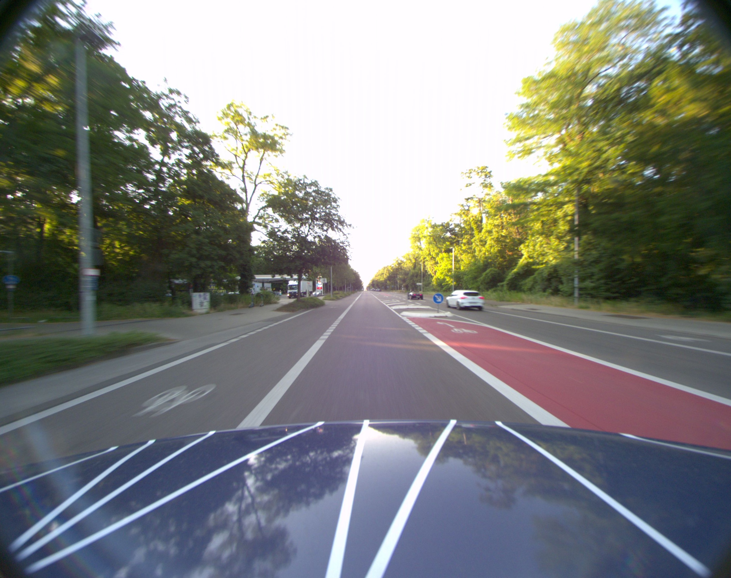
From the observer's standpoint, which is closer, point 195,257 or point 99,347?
point 99,347

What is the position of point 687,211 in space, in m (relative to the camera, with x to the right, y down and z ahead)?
(10.17, -2.56, 8.15)

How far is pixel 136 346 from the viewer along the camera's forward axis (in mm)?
7705

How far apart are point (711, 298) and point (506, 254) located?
22.4 m

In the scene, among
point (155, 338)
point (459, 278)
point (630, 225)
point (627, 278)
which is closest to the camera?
point (155, 338)

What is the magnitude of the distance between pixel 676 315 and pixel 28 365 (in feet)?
74.9

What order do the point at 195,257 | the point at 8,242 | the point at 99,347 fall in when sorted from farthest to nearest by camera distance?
the point at 8,242 > the point at 195,257 > the point at 99,347

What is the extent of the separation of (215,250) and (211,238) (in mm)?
915

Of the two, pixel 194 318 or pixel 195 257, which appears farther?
pixel 195 257

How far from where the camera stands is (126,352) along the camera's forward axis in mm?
7233

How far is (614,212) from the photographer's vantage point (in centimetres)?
1110

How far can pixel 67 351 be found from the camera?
6143 mm

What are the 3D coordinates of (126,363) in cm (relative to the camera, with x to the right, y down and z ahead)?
(-629, 187, 672)

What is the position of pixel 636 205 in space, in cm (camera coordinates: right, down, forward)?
(1030, -329, 981)

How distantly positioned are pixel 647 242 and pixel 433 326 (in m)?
8.46

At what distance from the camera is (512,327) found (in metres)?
10.6

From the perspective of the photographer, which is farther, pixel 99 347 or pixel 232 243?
pixel 232 243

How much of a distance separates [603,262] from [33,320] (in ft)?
124

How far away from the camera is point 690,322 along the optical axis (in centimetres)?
1066

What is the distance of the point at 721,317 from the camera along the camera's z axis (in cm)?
1172

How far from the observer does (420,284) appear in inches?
3055

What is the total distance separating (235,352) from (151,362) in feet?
6.46

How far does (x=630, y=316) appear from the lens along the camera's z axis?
43.2 ft
